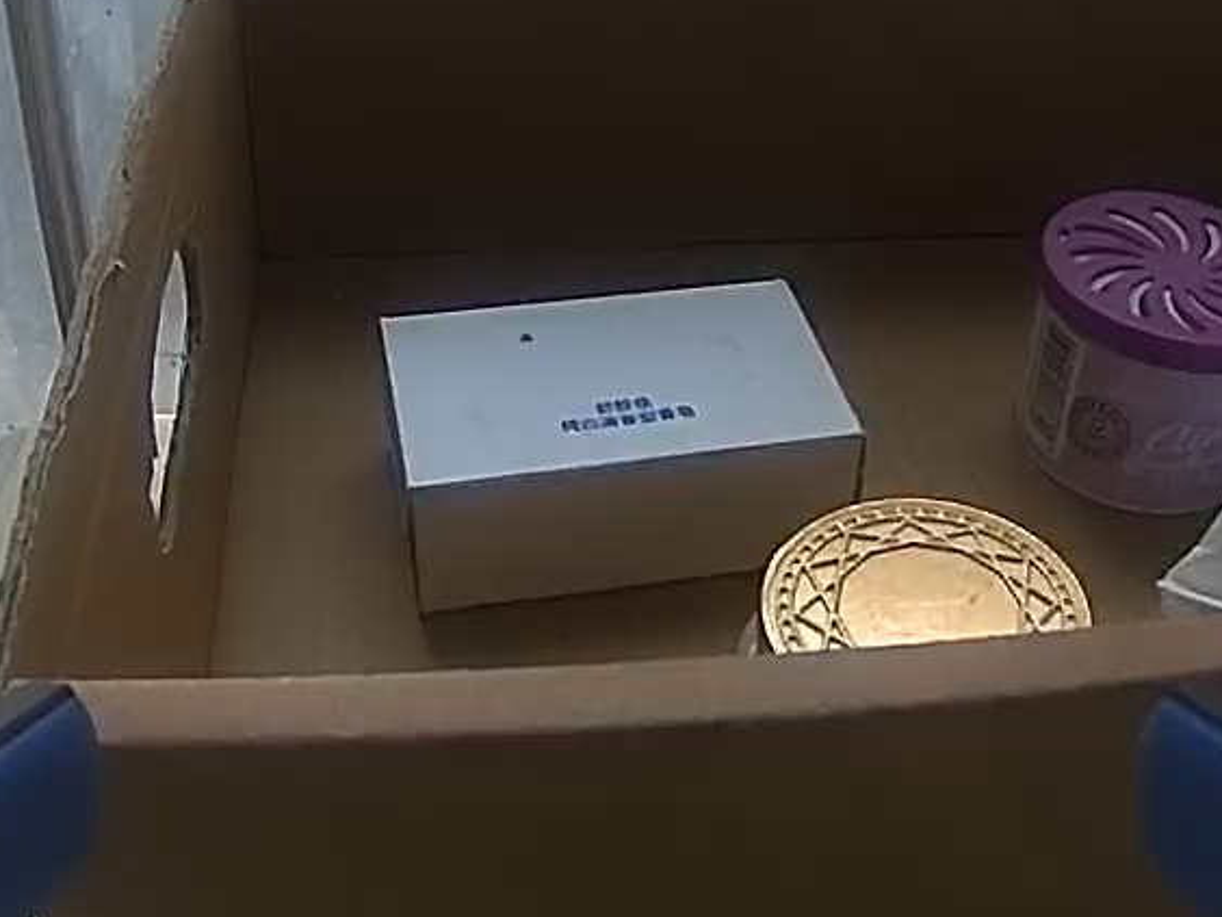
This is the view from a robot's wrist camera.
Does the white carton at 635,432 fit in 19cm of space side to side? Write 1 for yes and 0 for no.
1
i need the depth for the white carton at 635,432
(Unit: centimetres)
32.4cm.
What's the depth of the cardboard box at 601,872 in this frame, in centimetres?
18.2cm.
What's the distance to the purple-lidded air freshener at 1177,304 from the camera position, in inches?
13.3in.
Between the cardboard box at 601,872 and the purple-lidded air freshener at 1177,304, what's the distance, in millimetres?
207mm.
